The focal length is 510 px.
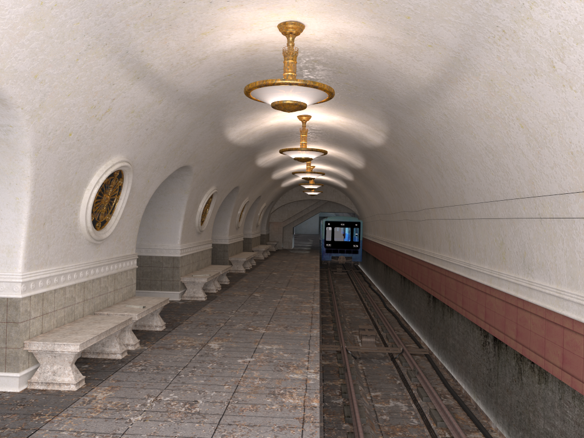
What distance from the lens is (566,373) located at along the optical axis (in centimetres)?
505

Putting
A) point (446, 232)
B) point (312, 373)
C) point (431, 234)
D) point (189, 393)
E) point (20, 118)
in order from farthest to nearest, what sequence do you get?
point (431, 234), point (446, 232), point (312, 373), point (189, 393), point (20, 118)

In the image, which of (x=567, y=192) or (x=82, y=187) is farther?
(x=82, y=187)

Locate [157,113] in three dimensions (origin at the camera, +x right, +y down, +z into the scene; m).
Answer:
(-1.81, -1.42, 6.80)

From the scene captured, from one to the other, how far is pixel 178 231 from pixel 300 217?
20.3m

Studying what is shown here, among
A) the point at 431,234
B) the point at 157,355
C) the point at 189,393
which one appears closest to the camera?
the point at 189,393

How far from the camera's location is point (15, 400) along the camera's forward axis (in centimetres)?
501

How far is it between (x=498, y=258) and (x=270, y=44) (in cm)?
417

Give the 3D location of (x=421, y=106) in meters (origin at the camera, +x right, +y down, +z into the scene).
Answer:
(1.78, -1.54, 6.97)

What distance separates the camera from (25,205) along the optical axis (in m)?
5.19

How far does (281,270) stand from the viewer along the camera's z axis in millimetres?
18604

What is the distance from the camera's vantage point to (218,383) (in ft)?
18.6

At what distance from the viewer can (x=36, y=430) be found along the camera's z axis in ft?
14.2

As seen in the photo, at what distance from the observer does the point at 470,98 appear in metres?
5.56

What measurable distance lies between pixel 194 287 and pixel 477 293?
20.3ft

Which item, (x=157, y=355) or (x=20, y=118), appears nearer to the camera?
(x=20, y=118)

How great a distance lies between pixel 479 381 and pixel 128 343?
17.8ft

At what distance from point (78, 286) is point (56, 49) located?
333 cm

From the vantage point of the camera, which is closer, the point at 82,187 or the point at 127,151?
the point at 82,187

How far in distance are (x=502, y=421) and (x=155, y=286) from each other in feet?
24.4

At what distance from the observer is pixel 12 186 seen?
5118 millimetres

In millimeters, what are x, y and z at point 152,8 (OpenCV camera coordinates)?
(-1248, -1886, 4526)

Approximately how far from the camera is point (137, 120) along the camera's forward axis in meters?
6.50
